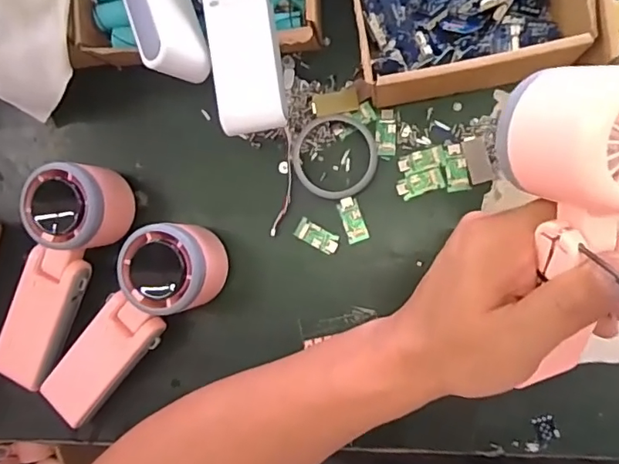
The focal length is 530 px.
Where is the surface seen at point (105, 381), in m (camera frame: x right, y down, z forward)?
(-0.142, 0.104, 0.367)

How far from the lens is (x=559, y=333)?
230 millimetres

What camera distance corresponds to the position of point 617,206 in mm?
212

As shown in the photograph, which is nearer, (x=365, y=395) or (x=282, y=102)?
(x=365, y=395)

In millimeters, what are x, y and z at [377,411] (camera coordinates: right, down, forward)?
(37, 99, 292)

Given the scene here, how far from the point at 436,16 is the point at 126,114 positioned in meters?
0.26

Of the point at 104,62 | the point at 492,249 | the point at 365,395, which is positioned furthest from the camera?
the point at 104,62

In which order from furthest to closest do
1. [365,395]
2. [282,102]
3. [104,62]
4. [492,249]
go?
[104,62], [282,102], [365,395], [492,249]

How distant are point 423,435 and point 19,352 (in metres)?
0.29

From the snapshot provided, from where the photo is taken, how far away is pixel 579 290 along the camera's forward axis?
22.3 cm

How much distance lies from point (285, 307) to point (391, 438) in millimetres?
115

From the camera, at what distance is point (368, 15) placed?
36.1cm

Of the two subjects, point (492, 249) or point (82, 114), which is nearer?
point (492, 249)

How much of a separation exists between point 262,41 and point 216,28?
0.101 ft

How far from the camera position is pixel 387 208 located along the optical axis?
0.37 m

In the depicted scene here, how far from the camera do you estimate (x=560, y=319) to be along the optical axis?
8.95 inches

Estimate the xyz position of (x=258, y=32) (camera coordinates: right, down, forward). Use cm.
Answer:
(-3.1, -12.2, 32.3)

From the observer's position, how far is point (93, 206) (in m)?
0.35

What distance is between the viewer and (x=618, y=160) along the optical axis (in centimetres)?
20.5

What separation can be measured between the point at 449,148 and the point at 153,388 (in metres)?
0.27

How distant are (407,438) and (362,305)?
0.309 ft

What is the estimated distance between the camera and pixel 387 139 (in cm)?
37.3

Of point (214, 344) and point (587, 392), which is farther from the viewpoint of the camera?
point (214, 344)
